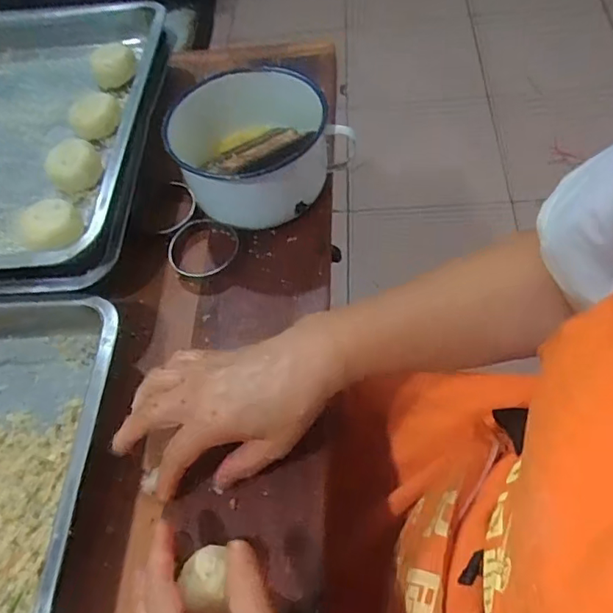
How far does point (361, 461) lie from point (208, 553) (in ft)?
0.851

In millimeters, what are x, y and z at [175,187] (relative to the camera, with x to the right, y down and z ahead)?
(-136, -124, 565)

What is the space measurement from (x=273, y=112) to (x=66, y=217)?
0.229 metres

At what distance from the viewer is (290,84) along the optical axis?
0.527m

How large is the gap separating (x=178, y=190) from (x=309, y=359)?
0.960 ft

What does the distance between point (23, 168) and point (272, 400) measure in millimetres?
420

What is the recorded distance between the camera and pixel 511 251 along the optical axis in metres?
0.376

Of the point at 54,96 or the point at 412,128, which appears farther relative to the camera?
the point at 412,128

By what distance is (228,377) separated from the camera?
14.52 inches

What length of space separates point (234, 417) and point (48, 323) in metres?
0.223

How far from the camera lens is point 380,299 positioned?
37.2 cm

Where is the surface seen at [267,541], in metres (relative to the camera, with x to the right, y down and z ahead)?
(-0.028, 0.165, 0.384)

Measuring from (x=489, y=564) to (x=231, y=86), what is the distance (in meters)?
0.470

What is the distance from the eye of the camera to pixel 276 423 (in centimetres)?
35.6

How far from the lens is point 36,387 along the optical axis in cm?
46.3

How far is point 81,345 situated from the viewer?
47.0cm

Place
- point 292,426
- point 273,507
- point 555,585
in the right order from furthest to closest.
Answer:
1. point 273,507
2. point 292,426
3. point 555,585

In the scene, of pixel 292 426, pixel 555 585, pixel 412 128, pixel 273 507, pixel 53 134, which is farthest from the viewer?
pixel 412 128

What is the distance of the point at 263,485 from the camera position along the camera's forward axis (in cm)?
40.3

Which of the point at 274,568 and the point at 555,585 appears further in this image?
the point at 274,568

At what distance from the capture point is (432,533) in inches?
15.77

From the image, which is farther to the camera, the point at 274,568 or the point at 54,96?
the point at 54,96

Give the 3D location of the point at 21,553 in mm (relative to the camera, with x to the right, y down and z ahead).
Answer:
(-197, 171, 376)
